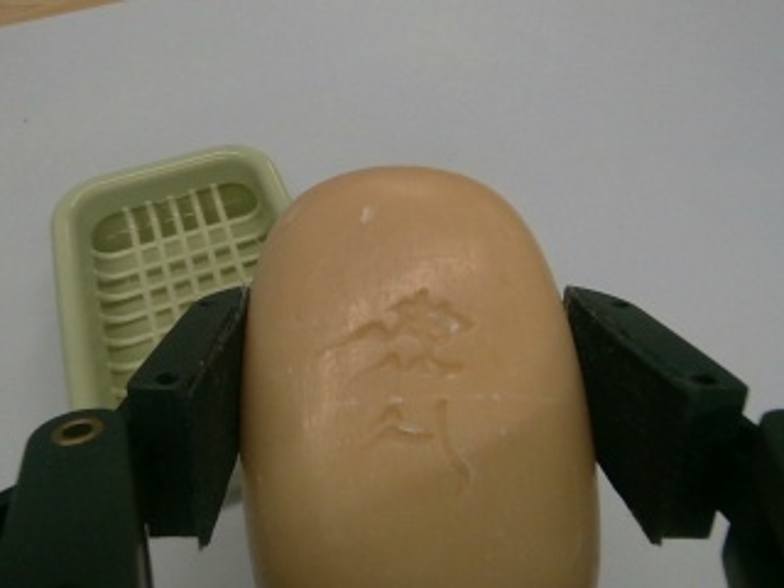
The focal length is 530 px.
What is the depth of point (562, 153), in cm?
25.7
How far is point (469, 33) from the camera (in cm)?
30.7
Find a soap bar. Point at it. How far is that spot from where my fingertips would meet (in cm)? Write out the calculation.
Where the fingertips would meet: pixel (395, 329), depth ≈ 11.4 cm
Soap bar: pixel (420, 464), depth ≈ 7.0 cm
Ahead = object depth - fingertip depth = 7.0 - 11.4 = -4.4 cm
Right of the fingertips ≈ 0.0 cm
Down from the fingertips ≈ 1.5 cm
Total distance = √(ahead² + right² + down²) = √((-4.4)² + 0.0² + 1.5²) = 4.6 cm
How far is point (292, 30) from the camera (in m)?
0.307
